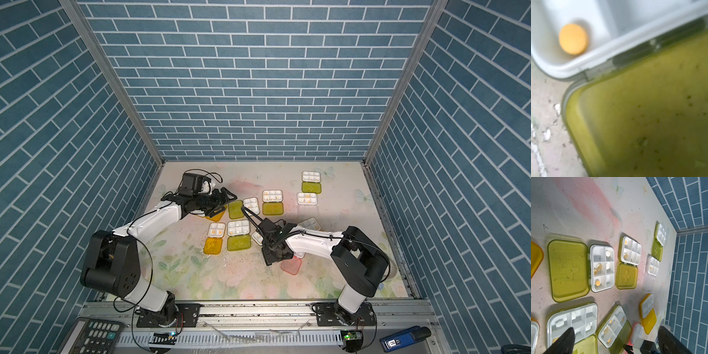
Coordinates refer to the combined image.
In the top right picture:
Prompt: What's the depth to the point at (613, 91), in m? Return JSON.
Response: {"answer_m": 0.085}

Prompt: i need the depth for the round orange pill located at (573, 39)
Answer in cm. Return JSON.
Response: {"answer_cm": 7.9}

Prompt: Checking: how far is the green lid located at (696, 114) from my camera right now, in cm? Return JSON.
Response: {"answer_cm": 7.9}

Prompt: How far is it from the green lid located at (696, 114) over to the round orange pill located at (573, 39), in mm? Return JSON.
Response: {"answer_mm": 63}

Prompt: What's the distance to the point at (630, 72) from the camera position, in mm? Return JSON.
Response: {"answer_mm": 81}

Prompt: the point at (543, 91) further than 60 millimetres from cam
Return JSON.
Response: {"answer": true}

